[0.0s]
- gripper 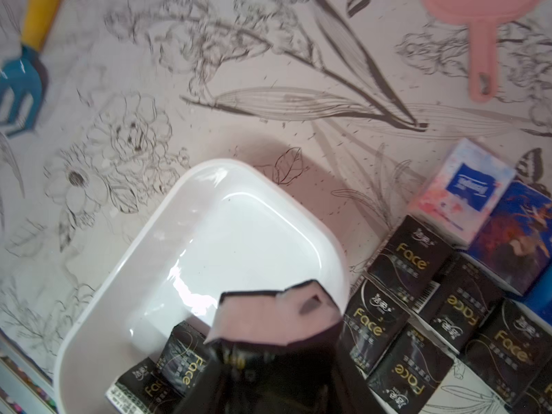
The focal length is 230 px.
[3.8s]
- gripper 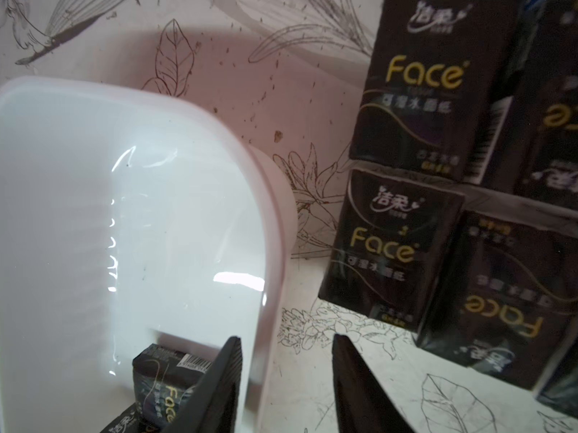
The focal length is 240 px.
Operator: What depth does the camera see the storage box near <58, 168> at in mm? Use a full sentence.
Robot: The z-distance from the camera to the storage box near <58, 168> is 147 millimetres.
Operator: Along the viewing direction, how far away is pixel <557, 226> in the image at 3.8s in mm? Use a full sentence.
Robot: The camera is separated from pixel <557, 226> in the image at 3.8s by 100 millimetres.
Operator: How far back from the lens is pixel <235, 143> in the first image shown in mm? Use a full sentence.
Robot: The photo places pixel <235, 143> in the first image shown at a depth of 263 millimetres.
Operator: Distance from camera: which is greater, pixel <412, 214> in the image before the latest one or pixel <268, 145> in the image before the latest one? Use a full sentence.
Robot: Comparing how far pixel <412, 214> in the image before the latest one and pixel <268, 145> in the image before the latest one are from the camera, the farther is pixel <268, 145> in the image before the latest one.
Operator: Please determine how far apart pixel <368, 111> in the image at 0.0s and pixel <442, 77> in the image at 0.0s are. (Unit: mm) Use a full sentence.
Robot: Measured in 3D, the distance from pixel <368, 111> in the image at 0.0s to pixel <442, 77> in the image at 0.0s is 82 millimetres.
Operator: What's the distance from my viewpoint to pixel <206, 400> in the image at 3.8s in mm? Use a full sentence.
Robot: The distance from the camera to pixel <206, 400> in the image at 3.8s comes out to 65 millimetres.
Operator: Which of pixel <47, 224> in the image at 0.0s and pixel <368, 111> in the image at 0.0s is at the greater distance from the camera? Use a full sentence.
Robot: Of pixel <47, 224> in the image at 0.0s and pixel <368, 111> in the image at 0.0s, the one sitting further away is pixel <47, 224> in the image at 0.0s.
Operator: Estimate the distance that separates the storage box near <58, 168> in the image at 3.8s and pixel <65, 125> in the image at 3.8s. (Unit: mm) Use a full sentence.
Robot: The storage box near <58, 168> in the image at 3.8s and pixel <65, 125> in the image at 3.8s are 30 millimetres apart.
